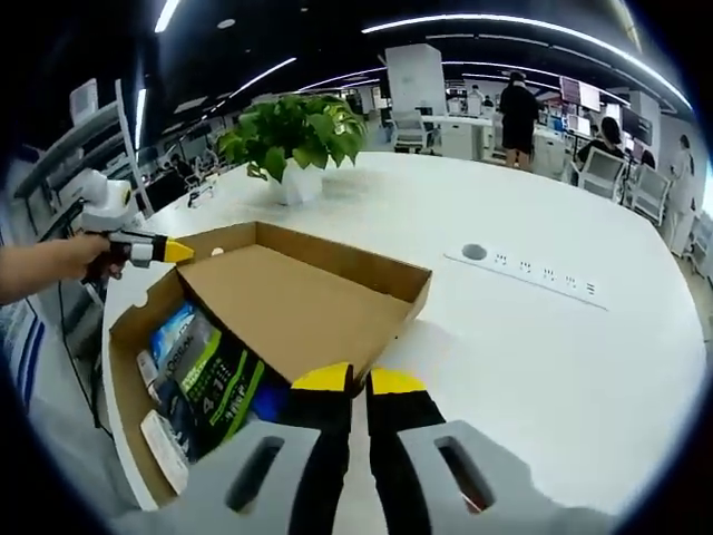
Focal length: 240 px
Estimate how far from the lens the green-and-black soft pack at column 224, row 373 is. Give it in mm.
153mm.
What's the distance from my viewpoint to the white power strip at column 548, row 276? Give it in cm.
26.2cm.
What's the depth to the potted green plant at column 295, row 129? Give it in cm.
44.6cm.
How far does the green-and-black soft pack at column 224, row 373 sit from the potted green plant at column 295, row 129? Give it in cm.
48.4cm.
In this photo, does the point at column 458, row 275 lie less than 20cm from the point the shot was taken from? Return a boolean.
False
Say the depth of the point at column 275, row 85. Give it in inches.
183.6in.
